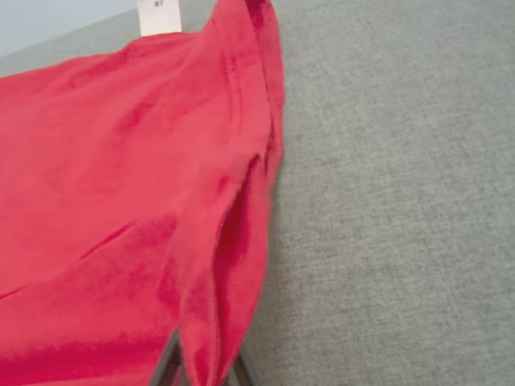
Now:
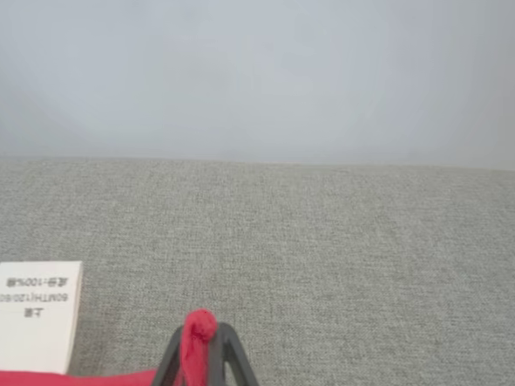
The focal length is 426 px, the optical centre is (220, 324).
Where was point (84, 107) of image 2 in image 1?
[126, 4]
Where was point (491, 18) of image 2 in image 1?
out of view
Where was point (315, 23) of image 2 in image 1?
out of view
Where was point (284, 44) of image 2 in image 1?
out of view
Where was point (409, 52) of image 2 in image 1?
out of view
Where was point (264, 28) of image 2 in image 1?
out of view
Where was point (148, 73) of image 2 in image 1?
out of view
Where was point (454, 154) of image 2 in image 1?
out of view
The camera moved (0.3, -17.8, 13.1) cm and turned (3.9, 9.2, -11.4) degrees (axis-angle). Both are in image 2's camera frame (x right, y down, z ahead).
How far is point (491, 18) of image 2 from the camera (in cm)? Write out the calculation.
In image 1: out of view, so can't triangulate
Depth ≈ 31.4 cm
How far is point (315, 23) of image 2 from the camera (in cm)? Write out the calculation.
In image 1: out of view, so can't triangulate
Depth ≈ 32.4 cm
